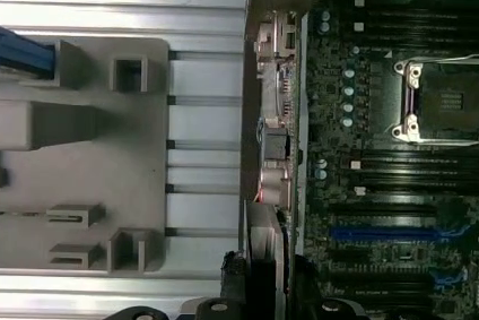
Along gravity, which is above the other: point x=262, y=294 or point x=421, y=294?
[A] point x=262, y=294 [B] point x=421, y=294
A
